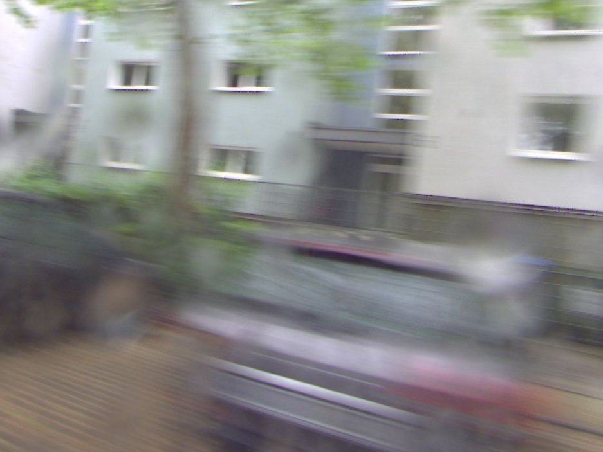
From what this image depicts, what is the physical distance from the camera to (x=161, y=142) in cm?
2144

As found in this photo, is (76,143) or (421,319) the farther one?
(76,143)

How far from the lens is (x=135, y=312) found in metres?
7.15

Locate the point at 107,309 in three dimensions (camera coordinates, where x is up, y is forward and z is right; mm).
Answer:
(-858, 6568, -2064)

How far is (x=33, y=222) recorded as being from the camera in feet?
18.7

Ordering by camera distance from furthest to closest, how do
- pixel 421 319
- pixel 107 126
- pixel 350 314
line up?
pixel 107 126 → pixel 350 314 → pixel 421 319

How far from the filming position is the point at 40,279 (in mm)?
5614

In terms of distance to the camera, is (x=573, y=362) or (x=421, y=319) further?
(x=573, y=362)

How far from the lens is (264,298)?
316 centimetres

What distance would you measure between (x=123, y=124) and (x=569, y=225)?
1502cm

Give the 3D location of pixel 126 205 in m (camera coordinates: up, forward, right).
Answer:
(0.50, 15.65, -4.43)

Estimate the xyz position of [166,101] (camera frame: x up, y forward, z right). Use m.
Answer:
(4.13, 21.48, -4.67)

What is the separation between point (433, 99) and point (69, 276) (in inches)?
480

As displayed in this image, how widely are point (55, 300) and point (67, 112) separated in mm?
22577

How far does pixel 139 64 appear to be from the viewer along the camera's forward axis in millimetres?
22443

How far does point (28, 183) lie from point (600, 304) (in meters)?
15.2

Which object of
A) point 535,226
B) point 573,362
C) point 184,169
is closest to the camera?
point 184,169

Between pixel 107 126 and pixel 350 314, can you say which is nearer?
pixel 350 314

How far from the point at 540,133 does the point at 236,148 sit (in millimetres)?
8976

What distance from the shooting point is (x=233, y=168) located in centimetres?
2051

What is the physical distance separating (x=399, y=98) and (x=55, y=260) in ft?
60.9

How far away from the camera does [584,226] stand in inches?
526

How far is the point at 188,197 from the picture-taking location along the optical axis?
872cm
